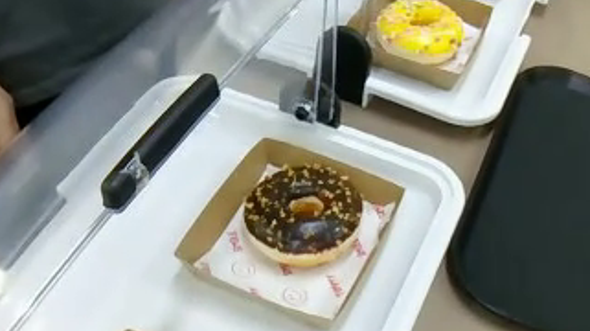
[request] Looking from the bottom of the picture upward, is the sprinkled chocolate donut seen at (302, 212) seen earlier than the yellow donut seen at (419, 28)?
[reply] yes
[request] In the camera view, does sliding the sprinkled chocolate donut seen at (302, 212) toward the yellow donut seen at (419, 28) mean moving it right or left?
[reply] right
[request] As the camera sees it, on which side, right or left, is the yellow donut seen at (419, 28) free to be touched without a sideways swipe also catching the sprinkled chocolate donut seen at (302, 212)?
[reply] right
